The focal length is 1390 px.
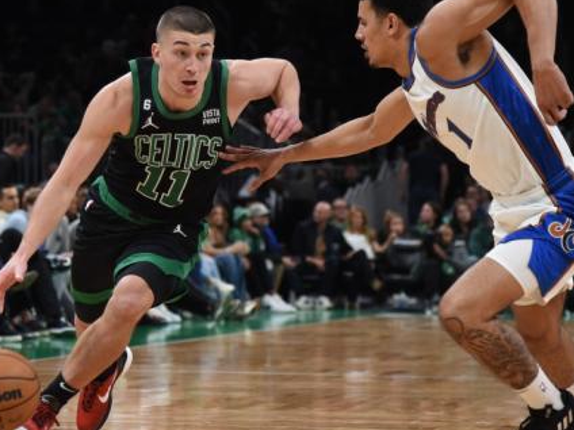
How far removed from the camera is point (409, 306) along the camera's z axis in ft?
58.3

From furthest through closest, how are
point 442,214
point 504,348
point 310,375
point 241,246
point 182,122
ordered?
point 442,214
point 241,246
point 310,375
point 182,122
point 504,348

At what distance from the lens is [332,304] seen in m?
18.2

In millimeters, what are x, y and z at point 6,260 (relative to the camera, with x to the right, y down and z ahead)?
(-2522, 407, 12517)

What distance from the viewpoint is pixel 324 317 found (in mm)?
16518

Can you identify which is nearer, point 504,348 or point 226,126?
point 504,348

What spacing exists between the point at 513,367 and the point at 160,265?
5.65 ft

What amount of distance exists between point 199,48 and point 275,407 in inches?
99.8

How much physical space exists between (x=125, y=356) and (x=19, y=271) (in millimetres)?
1454

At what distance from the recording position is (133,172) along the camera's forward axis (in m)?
6.26

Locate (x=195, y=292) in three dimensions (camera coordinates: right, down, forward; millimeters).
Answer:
(-999, 851, 15228)

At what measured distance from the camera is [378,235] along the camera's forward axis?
19316 mm

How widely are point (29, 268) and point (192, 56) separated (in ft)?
22.8

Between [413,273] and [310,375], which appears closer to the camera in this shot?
[310,375]

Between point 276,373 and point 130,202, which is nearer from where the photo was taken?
point 130,202

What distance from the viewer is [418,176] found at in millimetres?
20507

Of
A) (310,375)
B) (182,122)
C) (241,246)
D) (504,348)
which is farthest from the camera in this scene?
(241,246)

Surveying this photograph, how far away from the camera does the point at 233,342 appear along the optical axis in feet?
41.3

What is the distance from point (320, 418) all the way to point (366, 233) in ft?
36.9

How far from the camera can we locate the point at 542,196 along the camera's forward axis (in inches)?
210

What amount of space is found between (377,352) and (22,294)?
3.49m

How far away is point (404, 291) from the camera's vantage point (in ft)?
59.8

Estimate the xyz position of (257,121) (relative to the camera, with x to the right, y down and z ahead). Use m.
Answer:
(-0.47, -1.51, 22.31)
